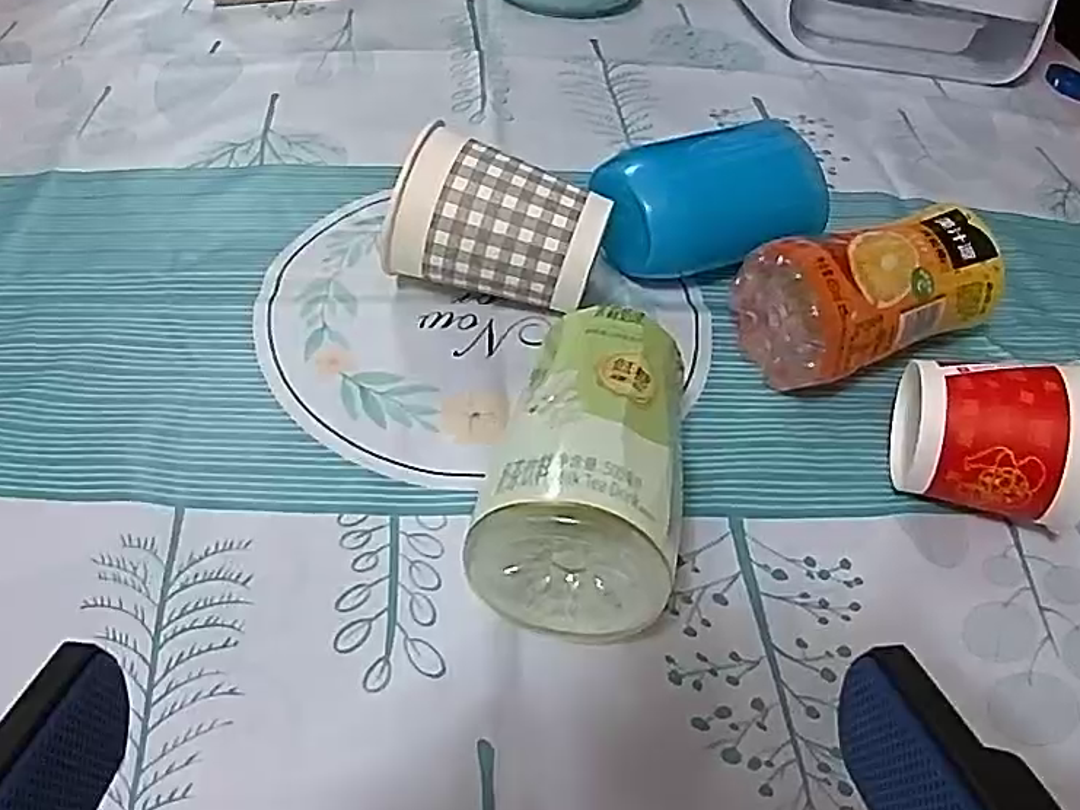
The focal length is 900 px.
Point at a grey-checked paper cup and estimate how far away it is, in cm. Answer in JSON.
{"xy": [497, 222], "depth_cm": 35.8}
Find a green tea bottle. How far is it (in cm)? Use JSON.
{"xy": [588, 474], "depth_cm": 25.7}
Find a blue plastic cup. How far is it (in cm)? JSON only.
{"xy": [714, 197], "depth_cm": 38.6}
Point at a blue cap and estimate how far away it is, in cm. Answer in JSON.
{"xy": [1073, 83], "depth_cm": 62.7}
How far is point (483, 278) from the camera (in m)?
0.373
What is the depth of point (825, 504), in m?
0.334
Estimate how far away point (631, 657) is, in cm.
28.8
